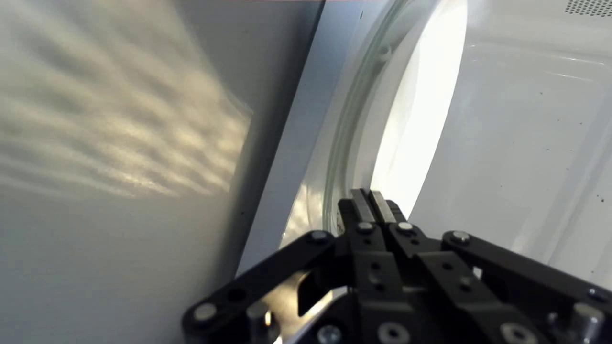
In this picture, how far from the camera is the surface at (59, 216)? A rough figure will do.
~0.14 m.
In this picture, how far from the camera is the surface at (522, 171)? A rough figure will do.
~0.38 m.
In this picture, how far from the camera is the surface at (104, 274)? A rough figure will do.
~0.17 m.
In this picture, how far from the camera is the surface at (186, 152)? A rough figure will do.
~0.18 m.
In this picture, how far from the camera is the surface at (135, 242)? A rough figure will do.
~0.18 m.
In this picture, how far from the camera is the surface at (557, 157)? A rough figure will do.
~0.36 m.
